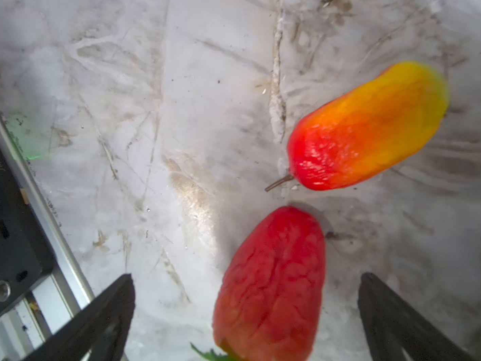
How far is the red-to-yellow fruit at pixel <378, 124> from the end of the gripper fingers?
3 inches
